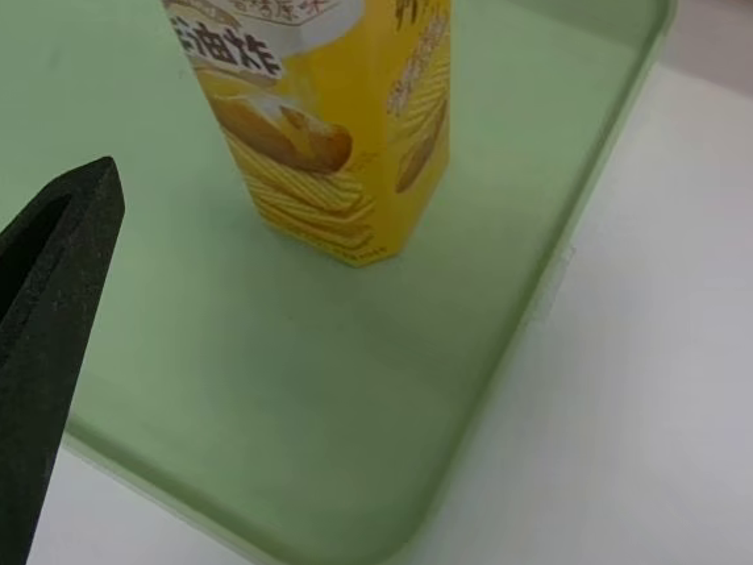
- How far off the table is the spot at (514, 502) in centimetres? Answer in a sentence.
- Its height is 0 cm.
